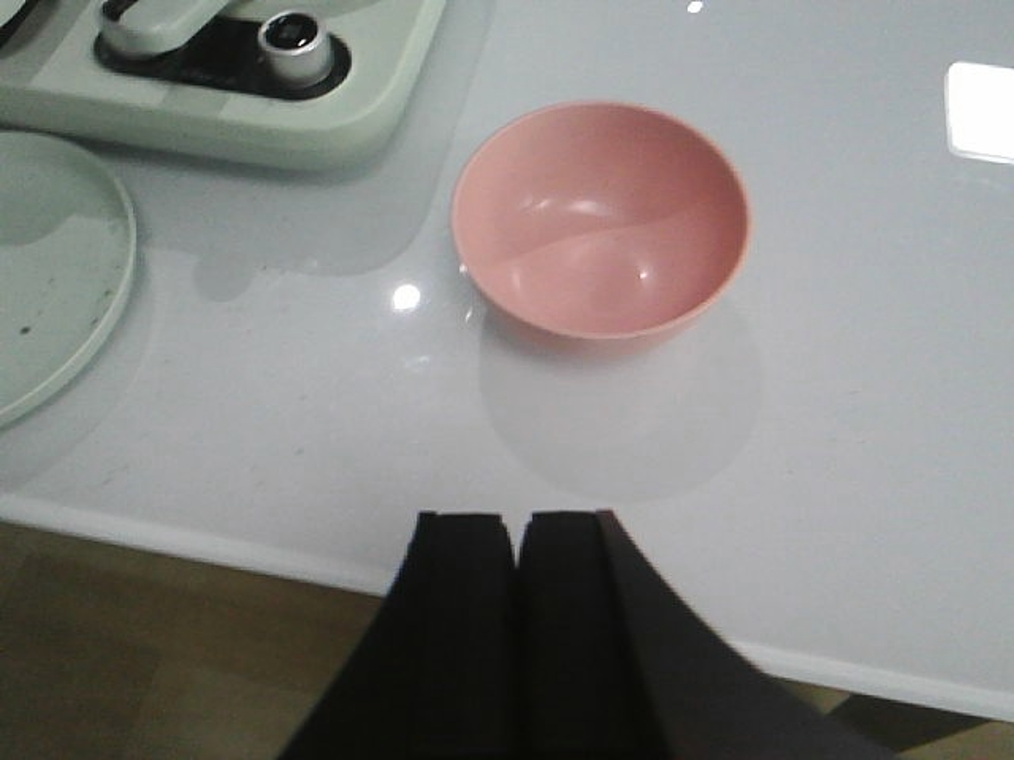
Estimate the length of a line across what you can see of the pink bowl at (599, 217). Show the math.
Real size ~ 13.5 cm
Opposite edges: (452, 220), (748, 220)
Size in pixels = 748 - 452 = 296 px
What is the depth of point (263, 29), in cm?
38.1
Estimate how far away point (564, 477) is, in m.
0.356
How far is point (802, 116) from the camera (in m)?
0.459
